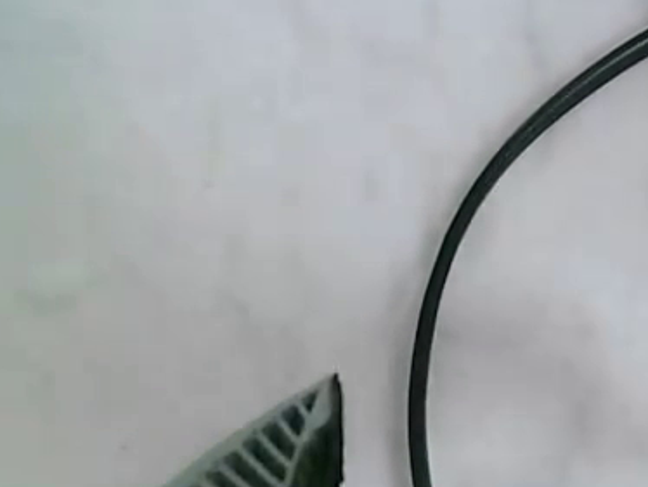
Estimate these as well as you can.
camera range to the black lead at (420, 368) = 15.4 cm
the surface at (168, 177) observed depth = 16.9 cm
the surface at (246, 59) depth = 16.8 cm
